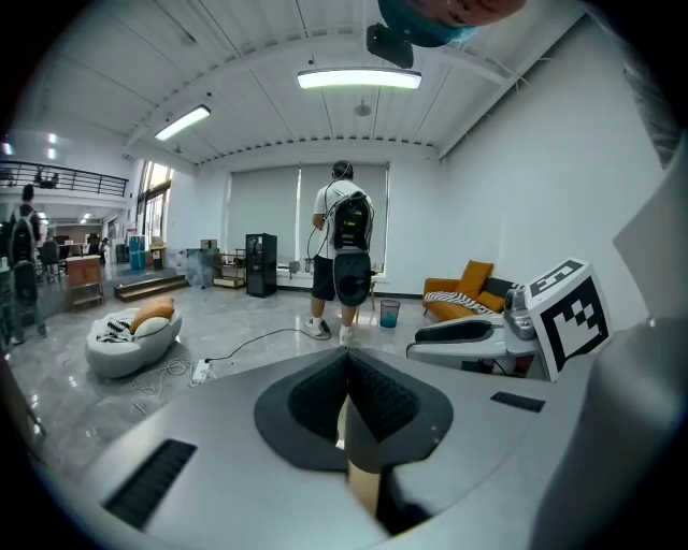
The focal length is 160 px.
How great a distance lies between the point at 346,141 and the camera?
2551mm

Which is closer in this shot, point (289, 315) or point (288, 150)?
point (289, 315)

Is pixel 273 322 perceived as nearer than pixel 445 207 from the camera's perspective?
Yes

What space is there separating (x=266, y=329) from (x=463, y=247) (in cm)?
290.0

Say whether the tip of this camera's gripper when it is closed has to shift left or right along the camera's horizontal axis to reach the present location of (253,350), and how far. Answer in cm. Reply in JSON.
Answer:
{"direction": "left", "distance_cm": 77.1}

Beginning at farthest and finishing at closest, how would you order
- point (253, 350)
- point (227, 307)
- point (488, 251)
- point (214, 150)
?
point (214, 150) → point (227, 307) → point (488, 251) → point (253, 350)

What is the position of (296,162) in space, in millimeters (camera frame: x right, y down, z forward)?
(-981, -2264, 2939)

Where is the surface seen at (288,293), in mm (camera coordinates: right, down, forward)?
(-1018, 430, 2912)

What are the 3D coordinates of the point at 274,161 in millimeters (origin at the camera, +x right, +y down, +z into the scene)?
(-1436, -2297, 2864)

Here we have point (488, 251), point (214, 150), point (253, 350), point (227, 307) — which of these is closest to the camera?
point (253, 350)

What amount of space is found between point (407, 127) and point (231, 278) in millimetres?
4367

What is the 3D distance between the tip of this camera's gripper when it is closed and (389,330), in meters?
1.789

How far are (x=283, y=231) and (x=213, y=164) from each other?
251.7 centimetres

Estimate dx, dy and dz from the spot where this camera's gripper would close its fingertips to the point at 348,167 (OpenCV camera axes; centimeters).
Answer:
(4.2, -97.8, 118.1)

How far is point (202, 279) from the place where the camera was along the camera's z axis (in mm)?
2690

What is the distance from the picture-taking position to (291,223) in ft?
10.280

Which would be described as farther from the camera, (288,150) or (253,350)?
(288,150)

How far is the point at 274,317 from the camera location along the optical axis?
6.159 ft

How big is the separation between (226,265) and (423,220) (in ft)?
13.546

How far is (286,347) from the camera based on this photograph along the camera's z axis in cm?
129.5

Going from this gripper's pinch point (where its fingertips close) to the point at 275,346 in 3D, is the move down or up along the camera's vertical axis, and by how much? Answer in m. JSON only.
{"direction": "down", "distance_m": 0.620}

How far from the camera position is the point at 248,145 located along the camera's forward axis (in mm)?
2542

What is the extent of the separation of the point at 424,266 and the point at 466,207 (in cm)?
126.2

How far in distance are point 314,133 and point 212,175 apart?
104.21 inches

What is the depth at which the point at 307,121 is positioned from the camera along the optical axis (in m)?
2.060

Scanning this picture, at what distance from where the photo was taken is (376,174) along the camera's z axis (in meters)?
2.883

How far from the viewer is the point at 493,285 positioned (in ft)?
4.638
